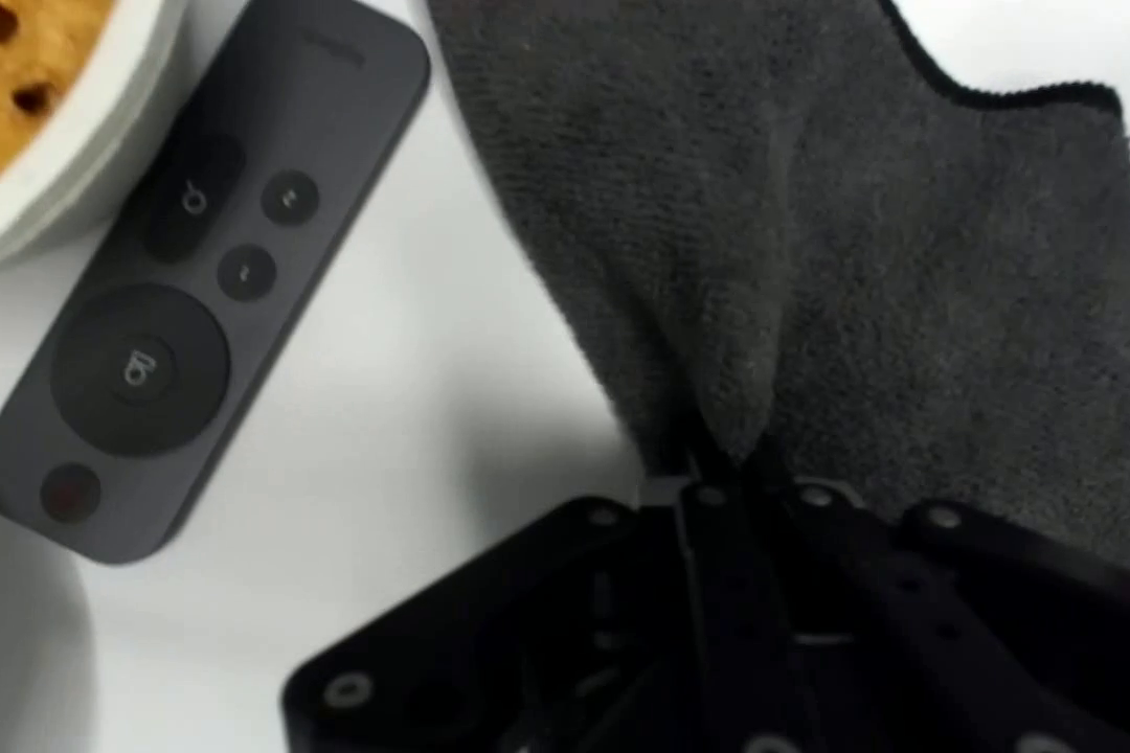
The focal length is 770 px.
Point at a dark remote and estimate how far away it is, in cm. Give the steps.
Location: (204, 273)
Opposite edges: (116, 221), (296, 323)
Apparent span = √((296 − 116)² + (323 − 221)²) = 207 px
Actual span ≈ 4.7 cm
Distance from the camera = focal length × actual span ÷ apparent span = 770 × 4.7 ÷ 207 = 17.5 cm
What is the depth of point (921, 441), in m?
0.172
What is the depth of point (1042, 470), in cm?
17.6
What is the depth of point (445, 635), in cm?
9.4
